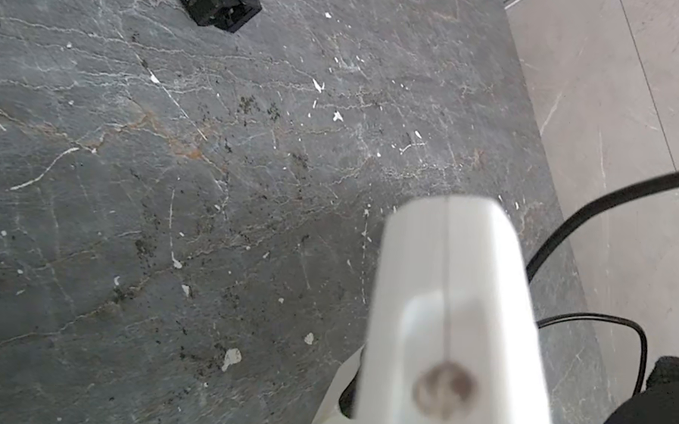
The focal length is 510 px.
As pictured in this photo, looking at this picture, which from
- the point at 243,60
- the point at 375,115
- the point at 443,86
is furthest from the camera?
the point at 443,86

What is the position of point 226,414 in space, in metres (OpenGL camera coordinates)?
(-0.051, -0.093, -0.265)

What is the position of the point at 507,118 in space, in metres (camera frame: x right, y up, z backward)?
(0.242, 0.127, -0.706)

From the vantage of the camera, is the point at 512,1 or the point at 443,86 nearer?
the point at 443,86

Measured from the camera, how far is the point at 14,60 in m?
0.262

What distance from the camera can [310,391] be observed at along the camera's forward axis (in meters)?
0.304

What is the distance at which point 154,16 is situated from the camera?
32.2cm

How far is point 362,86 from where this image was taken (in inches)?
17.82

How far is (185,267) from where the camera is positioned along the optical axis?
0.918 feet

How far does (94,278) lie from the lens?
250 millimetres

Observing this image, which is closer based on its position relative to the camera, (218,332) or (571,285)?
(218,332)

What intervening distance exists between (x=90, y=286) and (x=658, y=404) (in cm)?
22.6

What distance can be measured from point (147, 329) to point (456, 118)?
41.2cm

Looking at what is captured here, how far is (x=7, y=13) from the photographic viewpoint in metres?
0.268

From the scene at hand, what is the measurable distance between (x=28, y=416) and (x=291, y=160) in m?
0.193

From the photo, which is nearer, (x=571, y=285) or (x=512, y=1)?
(x=571, y=285)

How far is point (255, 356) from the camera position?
0.287m

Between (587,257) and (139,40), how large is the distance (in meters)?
0.696

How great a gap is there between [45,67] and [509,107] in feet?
1.936

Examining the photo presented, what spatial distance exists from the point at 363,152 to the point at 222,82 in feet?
0.396

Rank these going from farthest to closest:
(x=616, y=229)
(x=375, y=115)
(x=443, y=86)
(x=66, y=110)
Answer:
(x=616, y=229) > (x=443, y=86) > (x=375, y=115) > (x=66, y=110)

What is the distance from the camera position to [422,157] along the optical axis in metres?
0.490

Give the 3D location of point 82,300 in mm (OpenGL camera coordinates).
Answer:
(-100, -36, -244)
